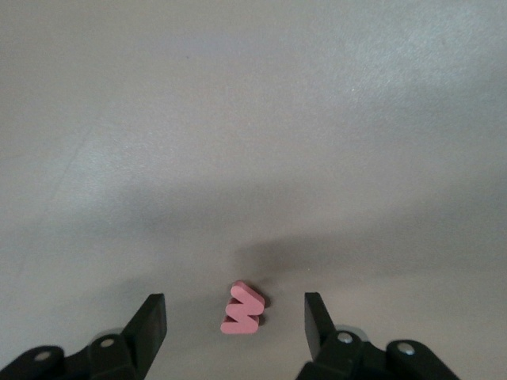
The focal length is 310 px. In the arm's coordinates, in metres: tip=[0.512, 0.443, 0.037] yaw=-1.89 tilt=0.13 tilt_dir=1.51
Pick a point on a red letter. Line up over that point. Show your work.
Red letter: pixel (243, 309)
Going straight down, the gripper lands at: (246, 270)
Error right in the image ≈ -0.001 m
Error up in the image ≈ -0.025 m
Image right, in the arm's axes = (cos(yaw), sin(yaw)) = (cos(-1.89), sin(-1.89)) = (-0.314, -0.949)
Image up, in the arm's axes = (-sin(yaw), cos(yaw)) = (0.949, -0.314)
Move = error right · image right + error up · image up = -0.001 · (-0.314, -0.949) + (-0.025) · (0.949, -0.314) = (-0.023, 0.009) m
New position = tip + move = (0.512, 0.443) + (-0.023, 0.009) = (0.489, 0.452) m
Length of the move = √((-0.023)² + 0.009²) = 0.025 m
Lined up before moving (within 0.02 m)? 0.025 ≥ 0.02, so no
